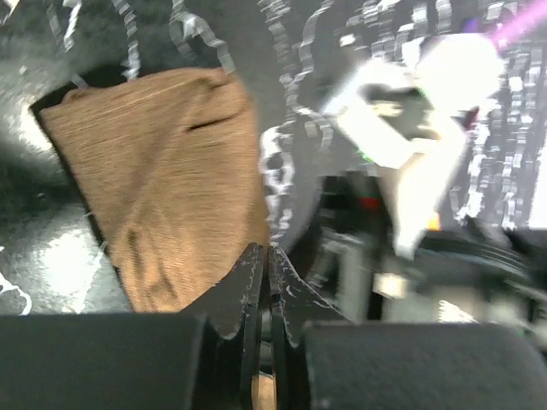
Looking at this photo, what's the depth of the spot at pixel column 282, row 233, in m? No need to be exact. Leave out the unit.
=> 0.26
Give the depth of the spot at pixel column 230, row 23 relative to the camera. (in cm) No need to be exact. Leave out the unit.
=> 20
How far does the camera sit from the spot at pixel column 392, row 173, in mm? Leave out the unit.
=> 143
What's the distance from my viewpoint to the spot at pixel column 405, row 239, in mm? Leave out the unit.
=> 146
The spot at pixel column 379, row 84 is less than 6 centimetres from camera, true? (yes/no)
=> no
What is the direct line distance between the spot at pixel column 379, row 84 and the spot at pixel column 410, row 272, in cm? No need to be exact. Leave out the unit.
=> 7
